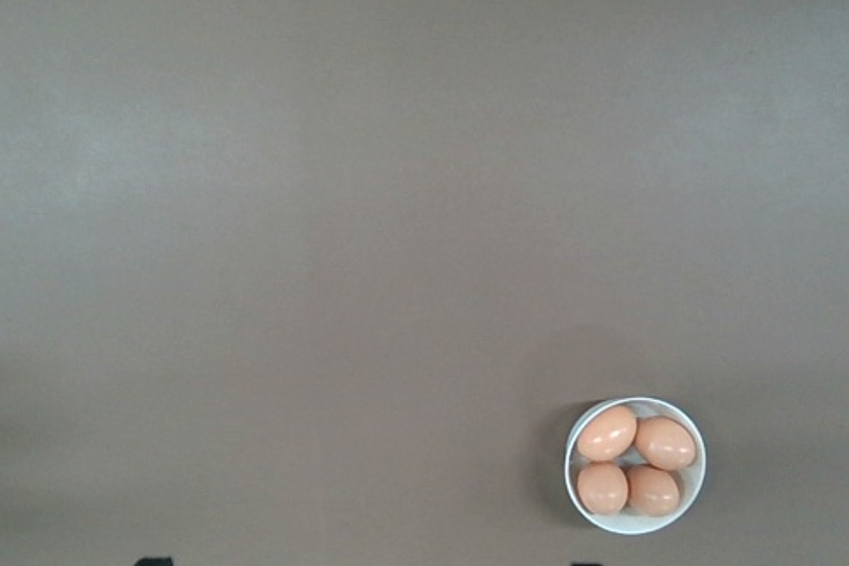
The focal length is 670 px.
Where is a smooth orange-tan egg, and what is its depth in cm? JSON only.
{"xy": [604, 438], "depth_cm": 56.2}
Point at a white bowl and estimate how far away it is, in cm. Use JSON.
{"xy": [628, 521], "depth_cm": 58.5}
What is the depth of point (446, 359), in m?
0.590
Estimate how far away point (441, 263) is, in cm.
57.8
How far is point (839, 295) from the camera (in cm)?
59.0
